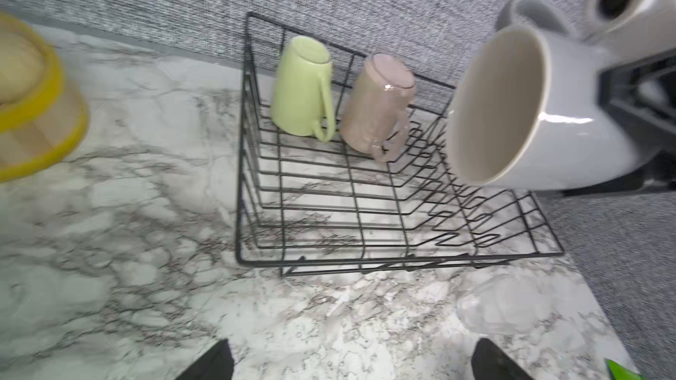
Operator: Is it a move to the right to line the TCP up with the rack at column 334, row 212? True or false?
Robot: false
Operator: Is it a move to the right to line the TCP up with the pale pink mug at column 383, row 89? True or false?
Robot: true
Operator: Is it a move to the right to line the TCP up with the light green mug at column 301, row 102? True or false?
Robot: false
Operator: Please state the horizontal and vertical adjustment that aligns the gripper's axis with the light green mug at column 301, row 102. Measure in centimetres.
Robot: Move 6.3 cm to the left and 5.9 cm up.
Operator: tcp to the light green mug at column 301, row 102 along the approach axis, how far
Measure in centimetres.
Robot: 30.6 cm in the pointing direction.
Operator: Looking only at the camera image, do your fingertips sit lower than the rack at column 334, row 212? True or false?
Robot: True.
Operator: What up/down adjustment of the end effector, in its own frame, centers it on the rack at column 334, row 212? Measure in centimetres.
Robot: The up/down move of the end effector in its own frame that lines it up with the rack at column 334, row 212 is 8.0 cm down.
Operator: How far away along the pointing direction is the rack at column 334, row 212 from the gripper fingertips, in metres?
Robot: Still 0.266 m.
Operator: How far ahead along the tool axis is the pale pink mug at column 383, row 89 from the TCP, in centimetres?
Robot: 30.9 cm more.
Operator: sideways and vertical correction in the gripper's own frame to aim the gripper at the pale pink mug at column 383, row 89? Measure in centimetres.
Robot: The alignment correction needed for the pale pink mug at column 383, row 89 in the tool frame is 4.8 cm to the right and 7.5 cm up.
